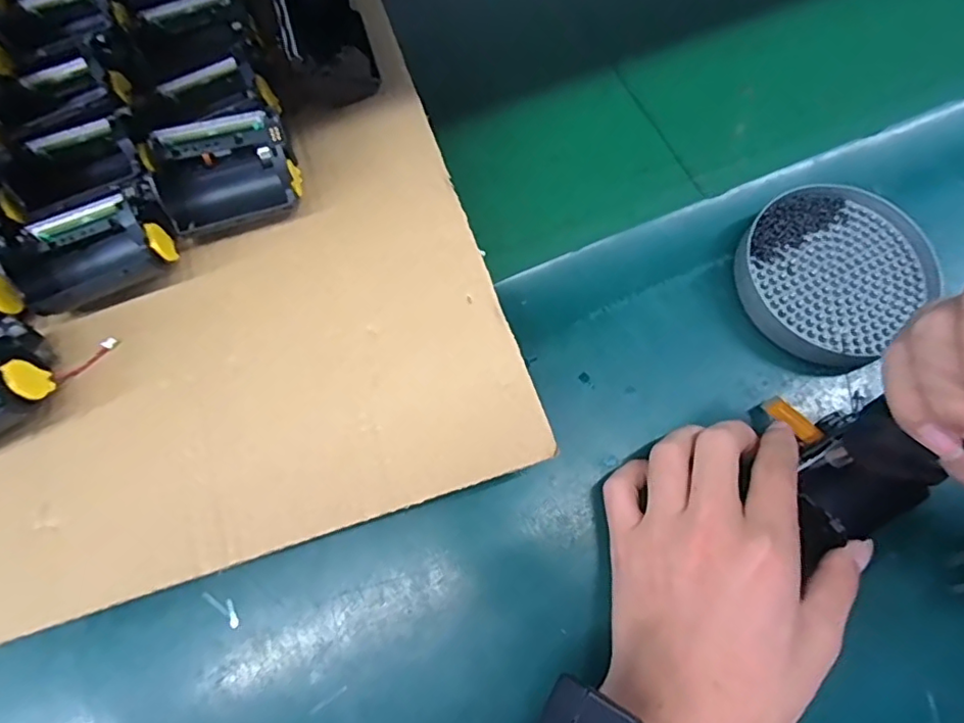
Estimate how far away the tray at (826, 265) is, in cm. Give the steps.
Edge pixels: (734, 278), (942, 280)
Physical size ≈ 13.0 cm
Size in the image = √((942 − 734)² + (280 − 278)²) = 208 px
Focal length ≈ 570 px
Depth = focal length × physical size / size in the image = 570 × 13.0 / 208 = 35.6 cm
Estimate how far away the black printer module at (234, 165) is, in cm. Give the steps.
Edge pixels: (155, 188), (294, 157)
Physical size ≈ 7.7 cm
Size in the image = √((294 − 155)² + (188 − 157)²) = 142 px
Depth = focal length × physical size / size in the image = 570 × 7.7 / 142 = 30.9 cm
